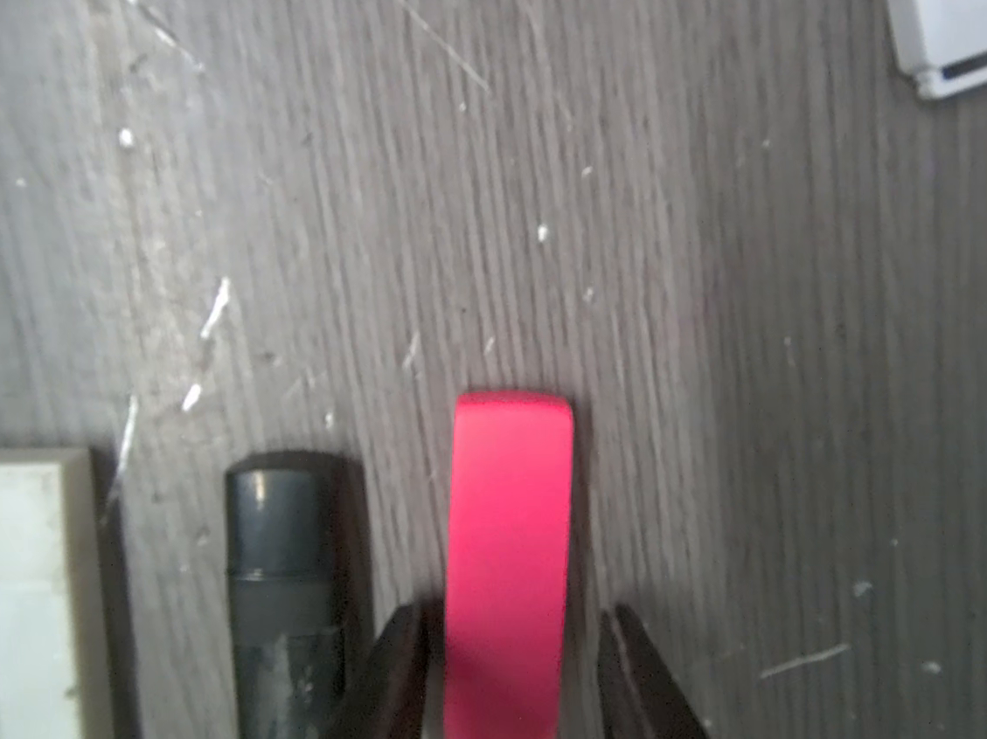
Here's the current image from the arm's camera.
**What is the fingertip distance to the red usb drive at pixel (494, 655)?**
approx. 13 mm

